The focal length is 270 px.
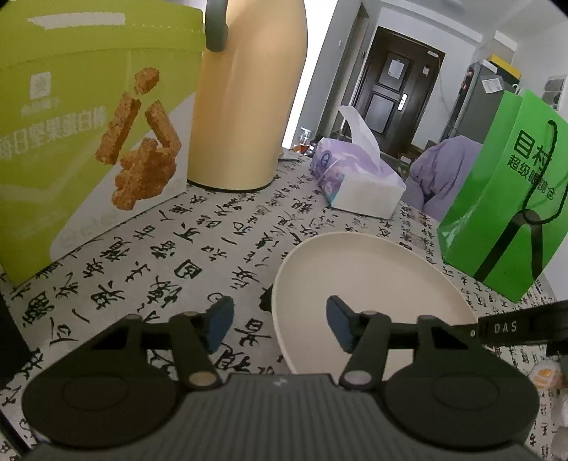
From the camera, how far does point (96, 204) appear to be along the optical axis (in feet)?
0.607

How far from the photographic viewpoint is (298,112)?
2.497m

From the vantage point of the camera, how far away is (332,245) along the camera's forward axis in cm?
24.3

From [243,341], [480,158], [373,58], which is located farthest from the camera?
[373,58]

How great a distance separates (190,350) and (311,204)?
0.982 feet

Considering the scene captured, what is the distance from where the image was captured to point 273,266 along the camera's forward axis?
0.239 meters

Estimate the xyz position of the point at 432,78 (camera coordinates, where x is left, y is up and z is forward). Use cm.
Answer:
(-257.7, 269.4, 339.4)

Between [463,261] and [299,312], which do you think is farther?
[463,261]

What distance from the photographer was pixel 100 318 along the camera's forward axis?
146 millimetres

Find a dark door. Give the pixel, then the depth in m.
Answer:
(391, 89), 3.838 m

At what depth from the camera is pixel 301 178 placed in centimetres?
41.6

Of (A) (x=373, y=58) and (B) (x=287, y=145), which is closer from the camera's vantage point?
(B) (x=287, y=145)

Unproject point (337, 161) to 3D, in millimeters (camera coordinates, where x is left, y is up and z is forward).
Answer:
(-76, 102, 349)

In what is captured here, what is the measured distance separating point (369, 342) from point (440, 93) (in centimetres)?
495.4

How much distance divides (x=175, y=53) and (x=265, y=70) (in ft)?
0.328

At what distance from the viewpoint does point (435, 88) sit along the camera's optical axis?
3437 millimetres

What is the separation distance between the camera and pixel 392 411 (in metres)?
0.044

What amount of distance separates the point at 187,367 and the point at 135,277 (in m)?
0.152
